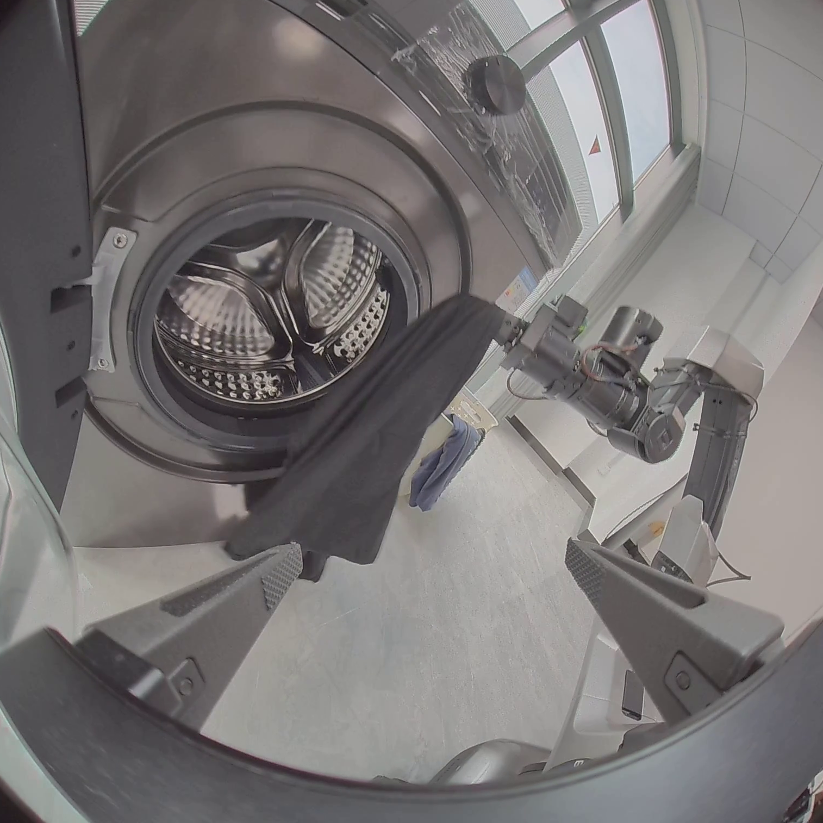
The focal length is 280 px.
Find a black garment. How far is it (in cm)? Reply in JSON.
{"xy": [332, 499], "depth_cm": 31.4}
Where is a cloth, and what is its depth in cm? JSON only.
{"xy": [441, 465], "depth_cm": 74.8}
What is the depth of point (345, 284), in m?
0.571
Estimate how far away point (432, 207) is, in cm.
24.7
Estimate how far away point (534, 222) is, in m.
0.307
